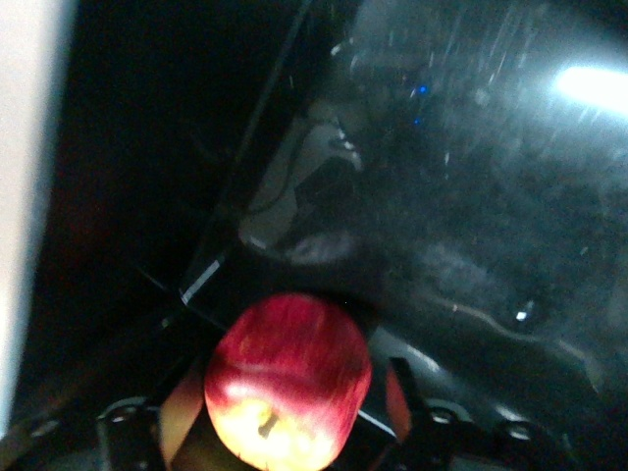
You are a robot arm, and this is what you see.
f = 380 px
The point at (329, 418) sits 134 mm from the camera.
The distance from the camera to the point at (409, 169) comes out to 160 mm.
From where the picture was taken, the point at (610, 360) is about 169 mm away.
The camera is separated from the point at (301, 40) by 149 mm.
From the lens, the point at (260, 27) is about 133 mm away.
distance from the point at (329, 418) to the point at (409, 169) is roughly 102 mm
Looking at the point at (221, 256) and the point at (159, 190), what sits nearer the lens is the point at (159, 190).
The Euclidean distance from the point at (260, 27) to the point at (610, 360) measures 203 mm.
